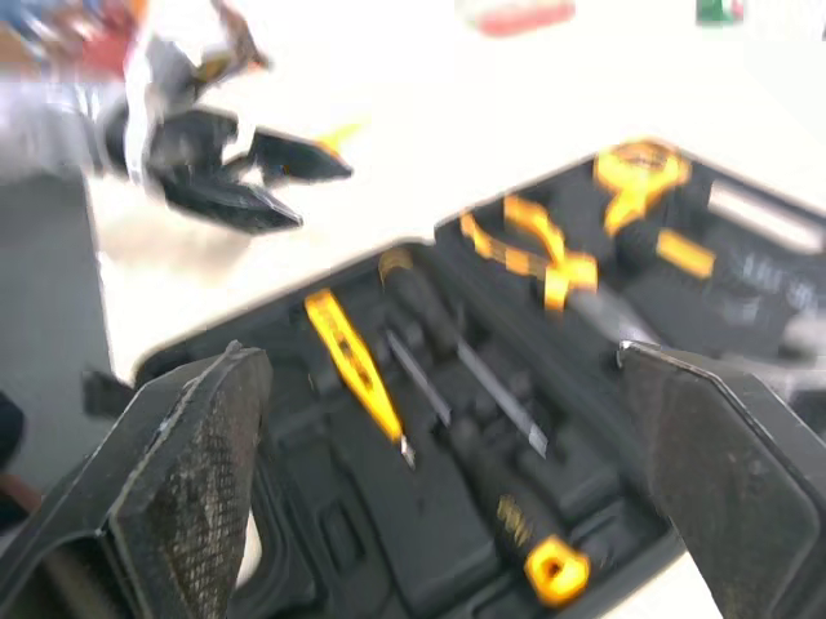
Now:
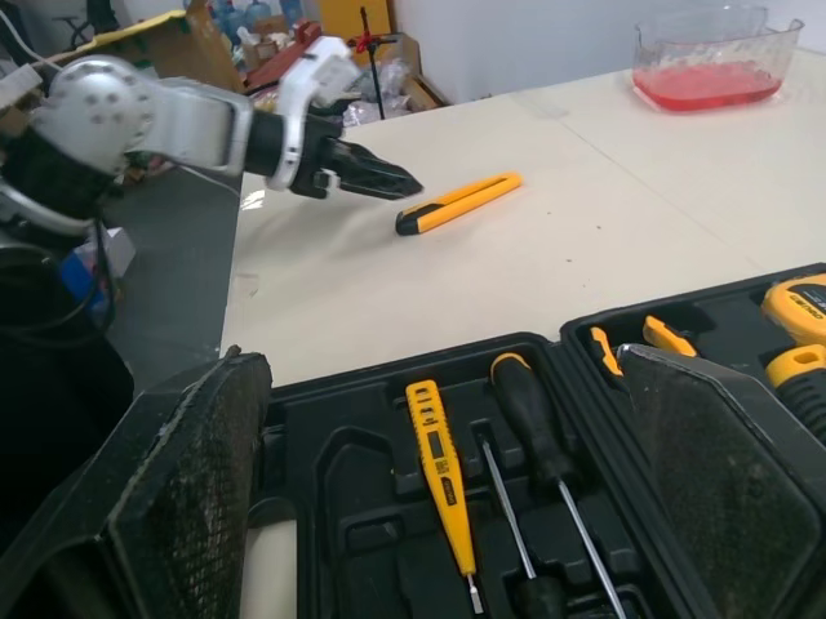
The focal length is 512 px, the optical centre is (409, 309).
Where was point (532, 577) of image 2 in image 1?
[448, 423]
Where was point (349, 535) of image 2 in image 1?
[283, 442]
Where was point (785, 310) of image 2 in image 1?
[609, 171]
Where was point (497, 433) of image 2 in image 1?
[398, 323]
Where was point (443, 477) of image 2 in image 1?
[358, 370]
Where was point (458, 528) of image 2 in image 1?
[380, 405]
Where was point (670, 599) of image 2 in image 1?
[559, 400]
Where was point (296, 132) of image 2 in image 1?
[135, 94]
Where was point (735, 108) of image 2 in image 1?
[549, 27]
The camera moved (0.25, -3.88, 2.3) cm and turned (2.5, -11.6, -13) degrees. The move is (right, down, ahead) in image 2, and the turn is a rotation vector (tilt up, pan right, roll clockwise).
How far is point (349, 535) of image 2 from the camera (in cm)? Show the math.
Match in image 1: (283, 442)
Lens distortion: small
Corrected for the turn = (283, 442) rotated by (-2.5, 11.6, 13) degrees = (359, 441)
Parallax in y = 441 − 535 = -94 px
Pixels from centre = 441 − 309 = 132 px
Depth = (focal length × move down − pixels from centre × move ahead) / parallax = (512 × (-3.88) − 132 × 2.3) / (-94) = (-1986.56 − 303.6) / (-94) = -2290.16 / (-94) = 24.4 cm
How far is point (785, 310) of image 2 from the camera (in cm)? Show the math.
Match in image 1: (609, 171)
Lens distortion: small
Corrected for the turn = (609, 171) rotated by (-2.5, 11.6, 13) degrees = (765, 246)
Parallax in y = 246 − 310 = -64 px
Pixels from centre = 246 − 309 = -63 px
Depth = (focal length × move down − pixels from centre × move ahead) / parallax = (512 × (-3.88) − (-63) × 2.3) / (-64) = (-1986.56 − (-144.9)) / (-64) = -1841.66 / (-64) = 28.8 cm
